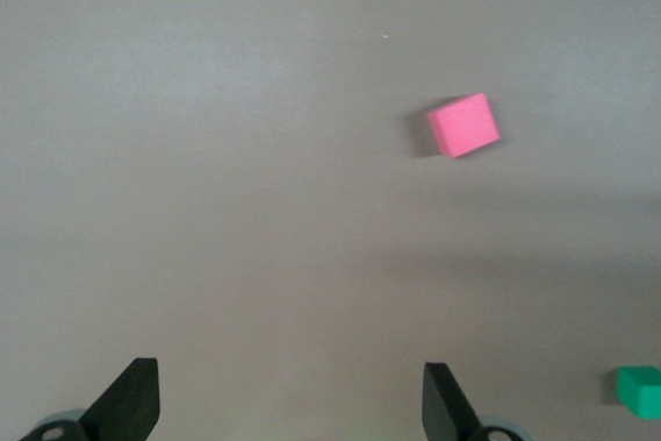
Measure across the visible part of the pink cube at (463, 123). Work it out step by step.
True size ≈ 6.1 cm
Opposite edges: (454, 101), (473, 149)
Size in the image = √((473 - 454)² + (149 - 101)²) = 52 px
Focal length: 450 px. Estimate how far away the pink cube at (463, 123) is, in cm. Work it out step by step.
Distance from the camera = focal length × true size / size in the image = 450 × 6.1 / 52 = 52.8 cm
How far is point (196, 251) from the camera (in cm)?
64.8
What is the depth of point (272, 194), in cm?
62.4
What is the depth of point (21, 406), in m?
0.719
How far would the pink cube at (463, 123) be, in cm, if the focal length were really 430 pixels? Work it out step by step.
Distance from the camera = focal length × true size / size in the image = 430 × 6.1 / 52 = 50.4 cm
